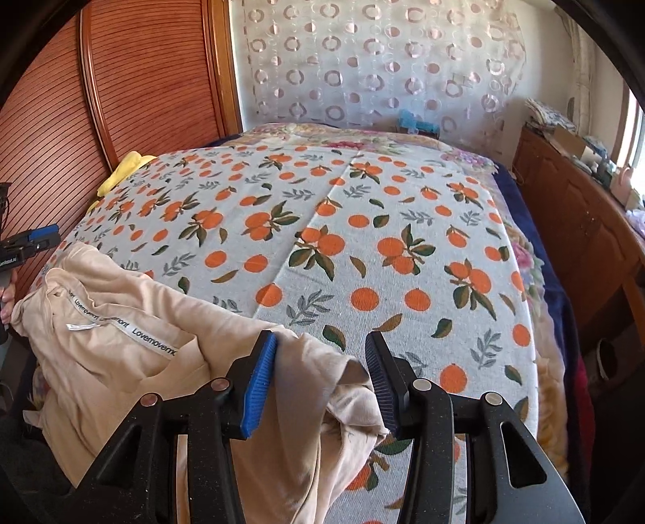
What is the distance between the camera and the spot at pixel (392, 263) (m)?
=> 0.195 metres
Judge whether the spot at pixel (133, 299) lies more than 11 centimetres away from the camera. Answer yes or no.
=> Yes
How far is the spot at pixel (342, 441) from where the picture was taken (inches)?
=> 4.1 inches
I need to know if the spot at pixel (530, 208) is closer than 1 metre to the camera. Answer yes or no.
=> No
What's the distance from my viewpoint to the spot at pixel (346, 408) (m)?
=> 0.108 metres
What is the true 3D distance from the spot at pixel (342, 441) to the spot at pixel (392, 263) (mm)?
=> 138 millimetres
